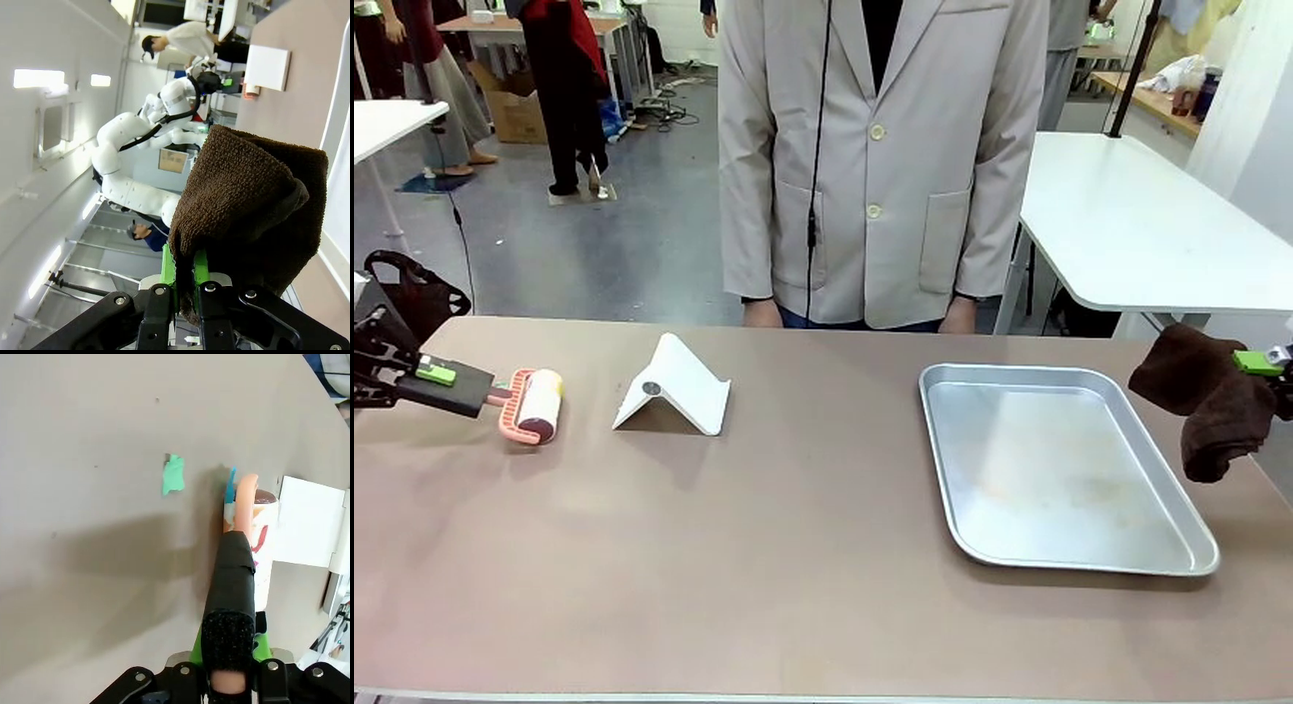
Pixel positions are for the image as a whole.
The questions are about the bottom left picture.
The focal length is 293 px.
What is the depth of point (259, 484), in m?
0.287
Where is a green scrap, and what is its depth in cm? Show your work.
Position in the image: (172, 475)
Edges: (173, 454), (173, 491)
Size in pixels = 491 - 454 = 37 px
True size ~ 2.5 cm
Depth = focal length * true size / size in pixels = 293 * 2.5 / 37 = 19.8 cm
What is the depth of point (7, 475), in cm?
10.6
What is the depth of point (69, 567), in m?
0.145
